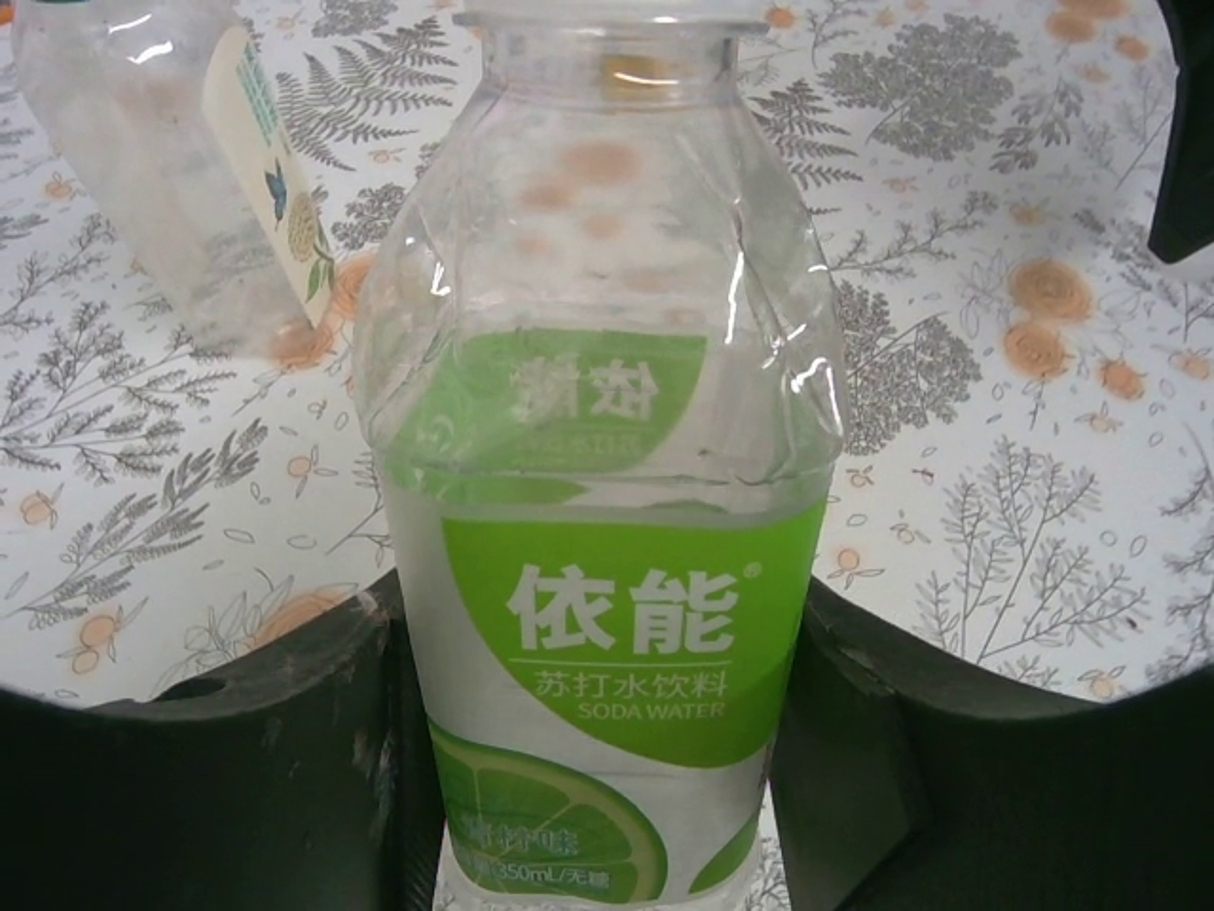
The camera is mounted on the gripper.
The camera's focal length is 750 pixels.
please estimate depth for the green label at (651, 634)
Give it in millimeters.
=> 85 millimeters
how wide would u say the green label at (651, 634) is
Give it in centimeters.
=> 4 centimeters
